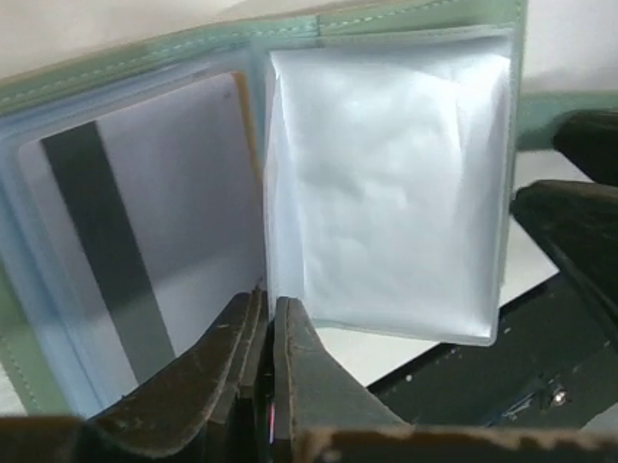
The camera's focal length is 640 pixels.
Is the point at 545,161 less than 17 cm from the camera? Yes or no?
No

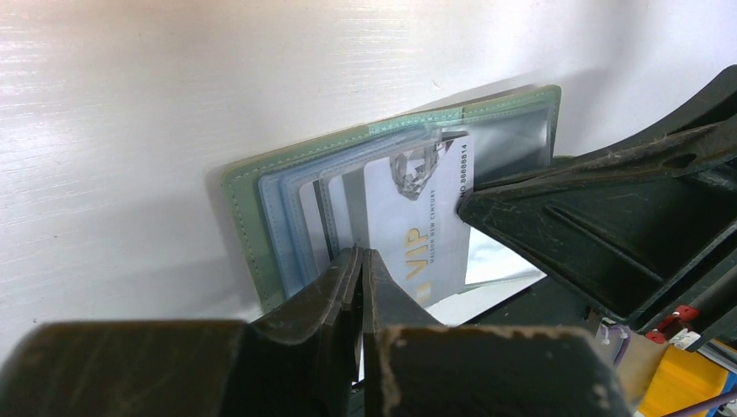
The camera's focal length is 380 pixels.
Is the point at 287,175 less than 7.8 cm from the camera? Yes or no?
No

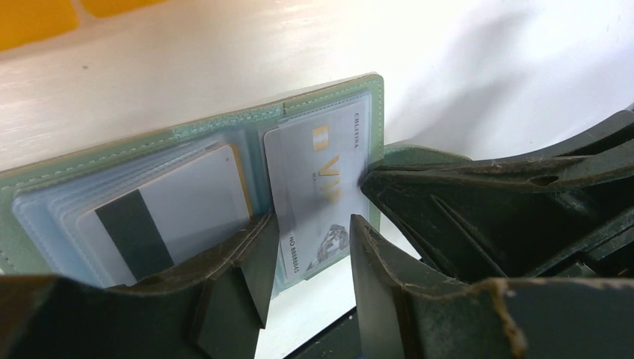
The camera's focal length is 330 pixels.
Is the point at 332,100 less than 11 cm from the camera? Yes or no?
No

